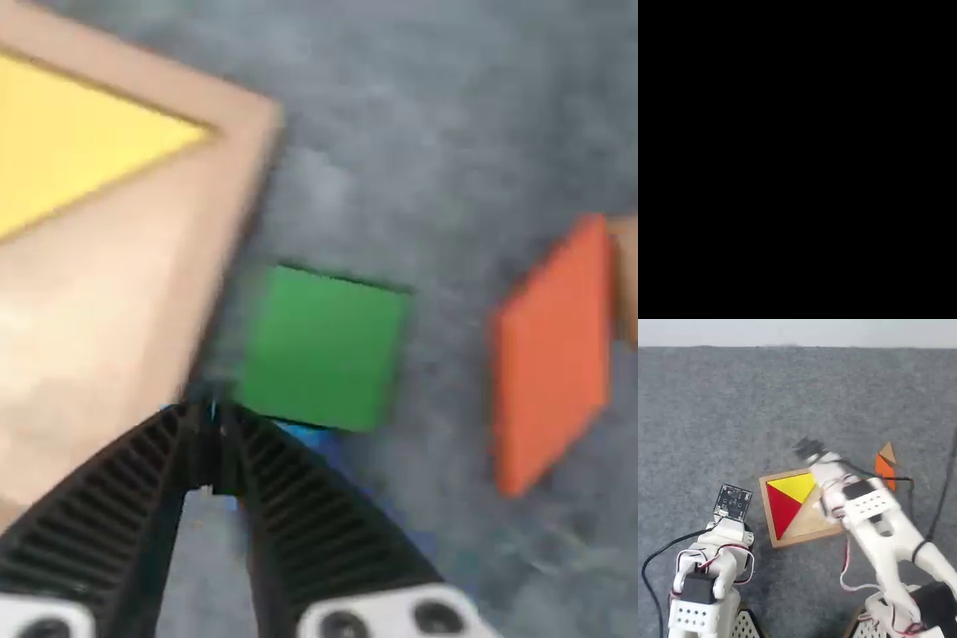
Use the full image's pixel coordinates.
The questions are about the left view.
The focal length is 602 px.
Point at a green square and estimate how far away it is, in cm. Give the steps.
Position in the image: (324, 348)
Edge pixels: (304, 424), (335, 275)
Size in the image = √((335 - 304)² + (424 - 275)²) = 152 px
Actual size ≈ 3.6 cm
Depth = focal length × actual size / size in the image = 602 × 3.6 / 152 = 14.3 cm
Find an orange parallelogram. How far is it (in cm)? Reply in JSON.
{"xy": [550, 360], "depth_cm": 15.0}
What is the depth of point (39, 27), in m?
0.131
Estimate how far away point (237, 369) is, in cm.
15.2
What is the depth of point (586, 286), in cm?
14.9
